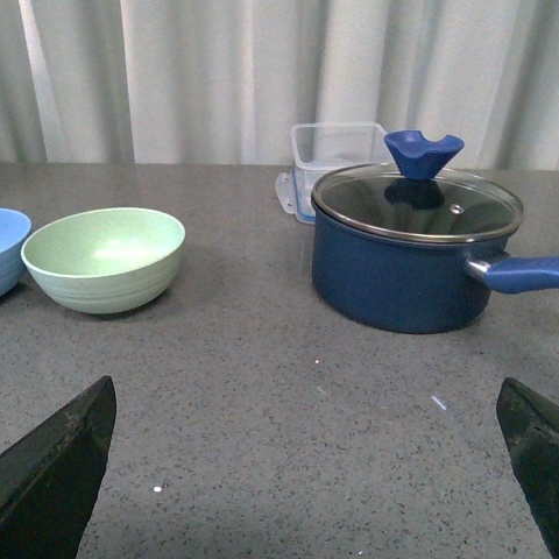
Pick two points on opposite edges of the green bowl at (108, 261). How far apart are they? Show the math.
True size ≈ 12.4 cm
Edge pixels: (22, 260), (181, 260)
Size in the image = 181 − 22 = 159 px
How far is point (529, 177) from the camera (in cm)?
71.6
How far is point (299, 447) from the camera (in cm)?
27.5
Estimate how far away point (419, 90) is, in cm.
71.4
